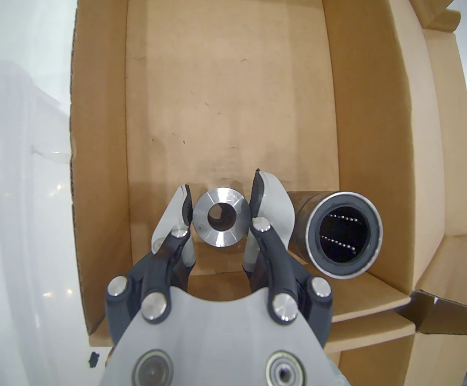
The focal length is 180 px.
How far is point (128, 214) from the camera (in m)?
0.15
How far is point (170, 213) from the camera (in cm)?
10.2
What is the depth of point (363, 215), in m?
0.10
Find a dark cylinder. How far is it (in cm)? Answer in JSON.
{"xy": [333, 249], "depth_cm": 11.5}
